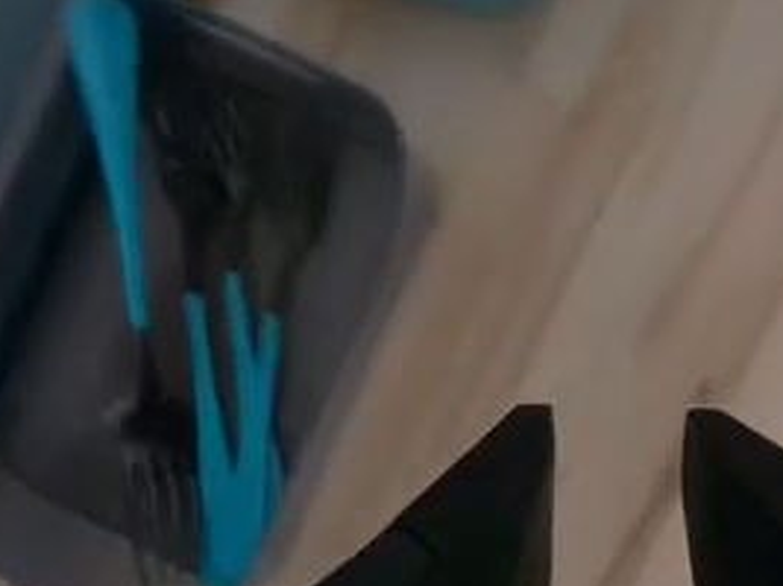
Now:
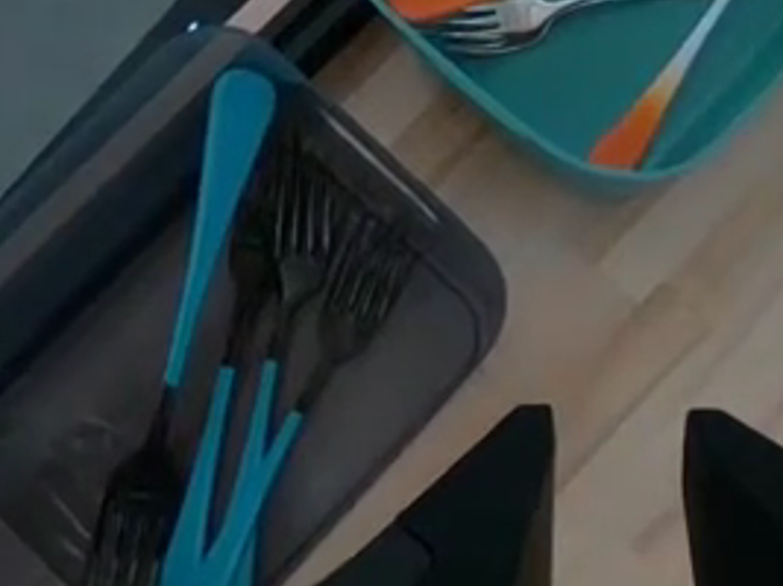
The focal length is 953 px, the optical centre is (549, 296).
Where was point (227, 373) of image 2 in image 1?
[192, 298]
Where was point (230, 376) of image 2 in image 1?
[197, 300]
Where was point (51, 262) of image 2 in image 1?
out of view
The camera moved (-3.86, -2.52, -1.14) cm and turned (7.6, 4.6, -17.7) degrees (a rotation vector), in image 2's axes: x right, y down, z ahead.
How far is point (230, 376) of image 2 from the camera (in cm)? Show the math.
Same point in image 1: (197, 300)
Lens distortion: small
With the camera's turn undone = (197, 300) rotated by (-7.6, -4.6, 17.7) degrees = (104, 304)
Parallax in x = 104 - 230 = -126 px
Pixels from centre = 104 - 549 = -445 px
Depth = (focal length * move right - pixels from centre * move ahead) / parallax = (953 * (-3.86) - (-445) * (-1.14)) / (-126) = (-3678.58 - 507.3) / (-126) = -4185.88 / (-126) = 33.2 cm
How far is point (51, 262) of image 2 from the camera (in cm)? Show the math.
Same point in image 1: out of view, so can't triangulate
Estimated depth: about 32.6 cm
